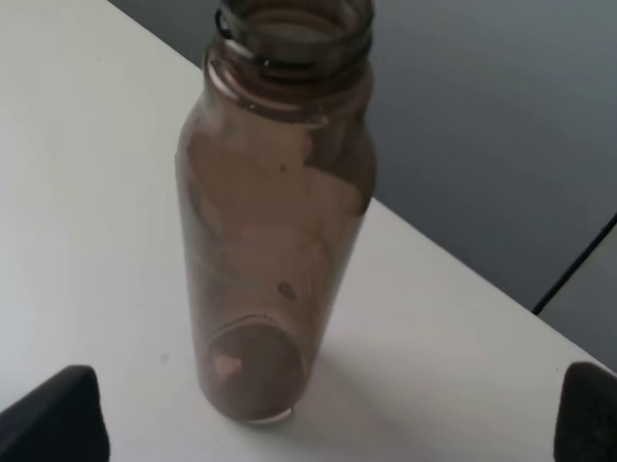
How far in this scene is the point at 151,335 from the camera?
0.342m

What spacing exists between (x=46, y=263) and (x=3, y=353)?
5.8cm

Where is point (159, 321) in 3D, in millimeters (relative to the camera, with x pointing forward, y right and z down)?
(348, -87, 53)

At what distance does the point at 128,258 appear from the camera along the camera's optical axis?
36.9cm

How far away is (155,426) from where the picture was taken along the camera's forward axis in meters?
0.316

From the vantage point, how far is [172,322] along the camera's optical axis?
34.8 centimetres

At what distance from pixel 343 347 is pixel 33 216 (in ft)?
0.693

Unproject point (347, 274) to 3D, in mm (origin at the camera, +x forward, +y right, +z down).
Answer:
(383, 25, 28)

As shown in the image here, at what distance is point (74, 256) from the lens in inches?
14.35

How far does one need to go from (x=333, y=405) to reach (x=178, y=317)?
104 mm

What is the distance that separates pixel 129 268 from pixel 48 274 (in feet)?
0.152

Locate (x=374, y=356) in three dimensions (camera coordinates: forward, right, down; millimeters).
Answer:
(354, 39, 75)

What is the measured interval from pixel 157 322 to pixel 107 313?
0.030 meters

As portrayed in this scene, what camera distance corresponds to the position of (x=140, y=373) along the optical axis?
1.082 feet

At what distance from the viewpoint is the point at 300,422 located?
1.073ft

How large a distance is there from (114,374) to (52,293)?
64mm

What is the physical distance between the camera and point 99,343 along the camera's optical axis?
1.105ft

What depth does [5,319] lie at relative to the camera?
339mm
